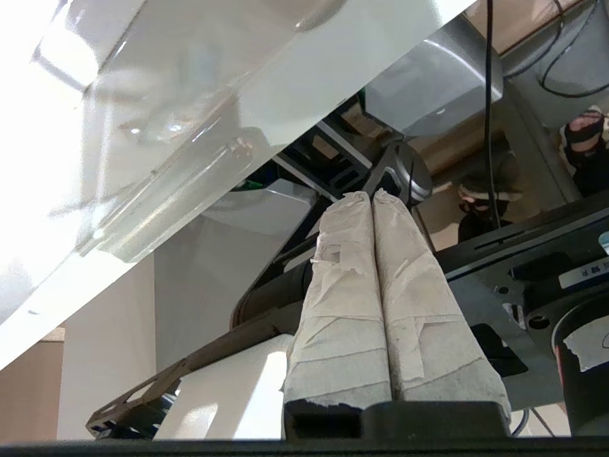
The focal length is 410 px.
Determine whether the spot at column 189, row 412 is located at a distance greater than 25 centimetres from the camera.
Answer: Yep
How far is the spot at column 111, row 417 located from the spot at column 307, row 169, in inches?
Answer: 18.4 inches
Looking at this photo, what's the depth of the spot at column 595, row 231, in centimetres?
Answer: 20.4 centimetres
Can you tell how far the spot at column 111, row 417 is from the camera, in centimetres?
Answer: 57.8 centimetres
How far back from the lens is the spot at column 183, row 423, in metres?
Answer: 0.388 metres
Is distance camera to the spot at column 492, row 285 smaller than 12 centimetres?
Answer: Nope
